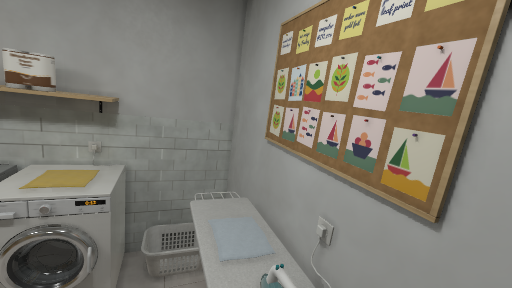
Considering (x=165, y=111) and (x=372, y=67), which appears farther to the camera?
(x=165, y=111)

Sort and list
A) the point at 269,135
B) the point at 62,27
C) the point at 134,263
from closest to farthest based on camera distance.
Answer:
the point at 269,135
the point at 62,27
the point at 134,263

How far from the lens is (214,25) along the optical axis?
5.969ft

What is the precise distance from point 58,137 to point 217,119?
3.924ft

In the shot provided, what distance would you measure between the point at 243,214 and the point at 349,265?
0.612 meters

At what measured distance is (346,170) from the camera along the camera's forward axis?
771 mm

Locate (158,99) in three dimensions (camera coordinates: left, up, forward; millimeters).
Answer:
(812, 371, 1788)

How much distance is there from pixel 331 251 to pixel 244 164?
1.034 metres

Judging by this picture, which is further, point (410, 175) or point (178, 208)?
point (178, 208)

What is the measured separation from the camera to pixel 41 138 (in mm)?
1558

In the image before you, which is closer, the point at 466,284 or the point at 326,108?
the point at 466,284

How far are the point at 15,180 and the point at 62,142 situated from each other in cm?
37.8

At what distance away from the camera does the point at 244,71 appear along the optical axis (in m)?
1.862

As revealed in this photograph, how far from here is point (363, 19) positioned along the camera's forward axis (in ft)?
2.399

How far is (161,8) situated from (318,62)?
1.407m

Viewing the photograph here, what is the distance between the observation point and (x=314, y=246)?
0.931m

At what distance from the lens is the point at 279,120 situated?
1232mm

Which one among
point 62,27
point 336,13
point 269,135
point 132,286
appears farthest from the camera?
point 132,286

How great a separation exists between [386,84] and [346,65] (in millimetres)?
193

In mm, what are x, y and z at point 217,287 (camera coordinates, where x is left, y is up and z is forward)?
(131, -489, 732)

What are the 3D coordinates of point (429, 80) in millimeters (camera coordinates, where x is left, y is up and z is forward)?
(-436, 160, 540)

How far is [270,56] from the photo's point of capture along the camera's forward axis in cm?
140.7

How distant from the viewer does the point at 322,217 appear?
888 mm
